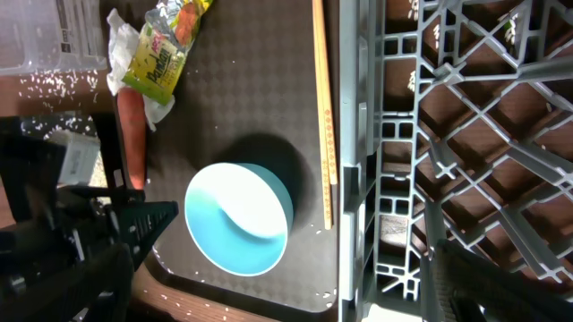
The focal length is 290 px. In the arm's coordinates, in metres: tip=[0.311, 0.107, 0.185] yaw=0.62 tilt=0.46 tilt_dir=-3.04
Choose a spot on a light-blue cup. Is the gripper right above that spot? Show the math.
Light-blue cup: at (237, 197)
Where the gripper would land: (344, 186)
Error right in the image ≈ -0.136 m
Error up in the image ≈ -0.056 m
Image right, in the arm's axes = (cos(yaw), sin(yaw)) = (cos(0.62), sin(0.62)) = (0.814, 0.581)
Image up, in the arm's axes = (-sin(yaw), cos(yaw)) = (-0.581, 0.814)
Move = error right × image right + error up × image up = -0.136 × (0.814, 0.581) + (-0.056) × (-0.581, 0.814) = (-0.078, -0.125) m
New position = tip + move = (0.311, 0.107) + (-0.078, -0.125) = (0.233, -0.018) m
Distance to move = √((-0.078)² + (-0.125)²) = 0.147 m
Lined up (within 0.02 m)? 0.147 ≥ 0.02, so no
